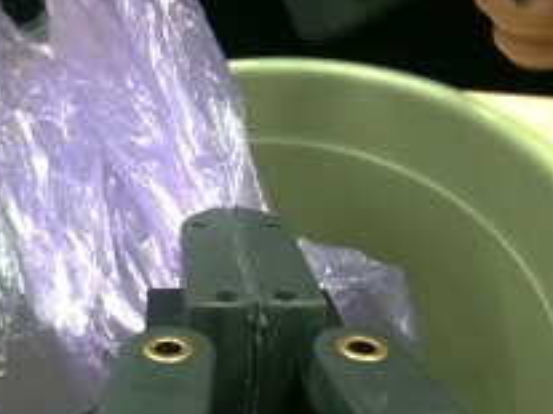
Operator: Where along the depth axis is the surface at x=148, y=343, counting from the camera? I need it in mm. No need to be exact.
Robot: Approximately 73 millimetres
Operator: Give me the depth of the surface at x=332, y=172. I need it in mm. No need to be exact.
Robot: Approximately 233 millimetres
Operator: How much distance separates the camera from the surface at x=370, y=367? I need it in mm. No need to be exact.
Robot: Approximately 74 millimetres
Operator: As seen in the photo, which lies farther from the camera: the surface at x=380, y=231 or the surface at x=257, y=399?
Robot: The surface at x=380, y=231
Operator: How far is the surface at x=447, y=161 from where the picture was taken? I need it in mm. No need to be exact.
Robot: Approximately 205 millimetres
Operator: How far off is the surface at x=516, y=161 from whoever took this picture? I need it in mm. No need to be exact.
Robot: Approximately 184 millimetres
Operator: Checking: how far is the surface at x=332, y=172 from the surface at x=148, y=343? I need it in mm. No need to be exact.
Robot: Approximately 166 millimetres
